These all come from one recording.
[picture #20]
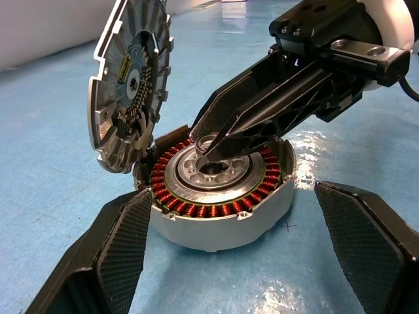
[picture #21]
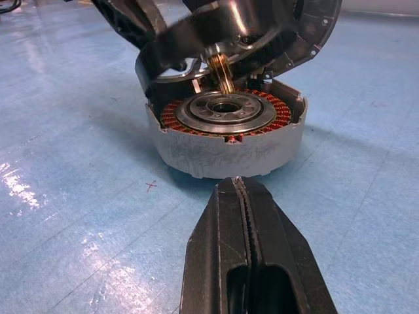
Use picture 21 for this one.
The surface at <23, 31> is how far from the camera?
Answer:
Around 0.47 m
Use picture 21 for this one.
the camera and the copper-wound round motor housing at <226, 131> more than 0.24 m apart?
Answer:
No
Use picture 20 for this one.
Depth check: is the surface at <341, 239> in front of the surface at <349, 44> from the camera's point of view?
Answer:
Yes
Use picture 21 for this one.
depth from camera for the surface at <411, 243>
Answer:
Around 0.11 m
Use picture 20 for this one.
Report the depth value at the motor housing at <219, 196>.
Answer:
Around 0.13 m
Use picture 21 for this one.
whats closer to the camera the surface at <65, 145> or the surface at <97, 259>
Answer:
The surface at <97, 259>
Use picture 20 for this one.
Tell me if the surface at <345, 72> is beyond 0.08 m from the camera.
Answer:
Yes
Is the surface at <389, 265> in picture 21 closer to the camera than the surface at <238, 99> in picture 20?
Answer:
Yes
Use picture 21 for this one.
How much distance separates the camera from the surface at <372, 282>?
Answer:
Around 0.10 m
